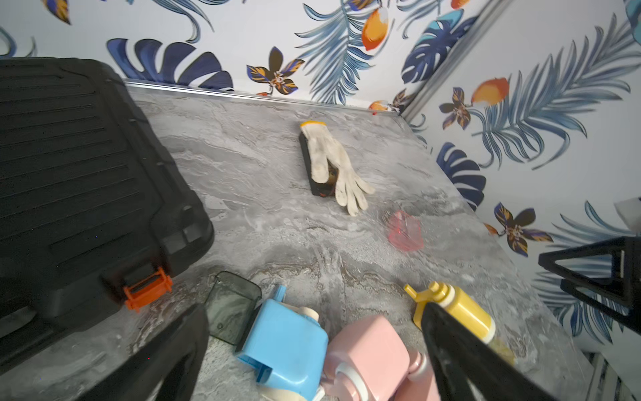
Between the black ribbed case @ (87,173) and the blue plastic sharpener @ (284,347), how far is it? It comes to 232mm.
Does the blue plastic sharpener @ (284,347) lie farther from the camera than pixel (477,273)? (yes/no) no
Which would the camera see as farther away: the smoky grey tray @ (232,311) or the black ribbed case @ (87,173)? the smoky grey tray
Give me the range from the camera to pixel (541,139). That's 539mm.
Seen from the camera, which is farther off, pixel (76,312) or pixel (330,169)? That's pixel (330,169).
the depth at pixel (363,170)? That's 512mm.
